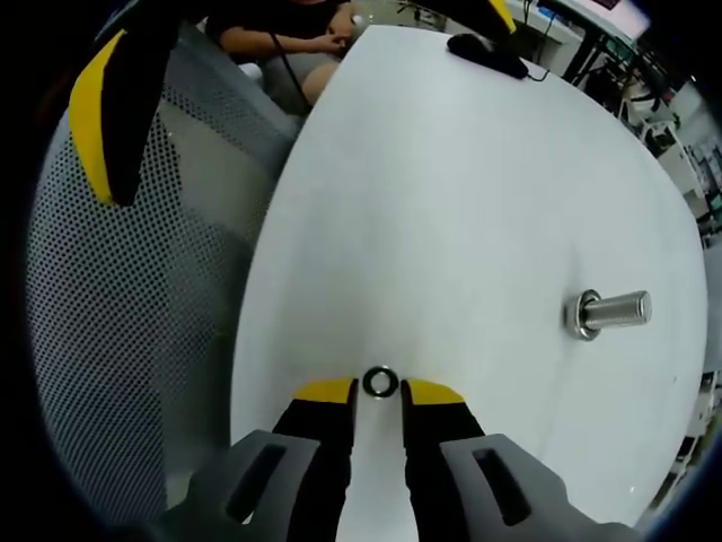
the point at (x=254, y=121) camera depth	131 mm
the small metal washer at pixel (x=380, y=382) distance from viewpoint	124 mm
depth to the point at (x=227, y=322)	150 mm
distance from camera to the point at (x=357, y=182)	149 mm
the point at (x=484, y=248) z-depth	137 mm
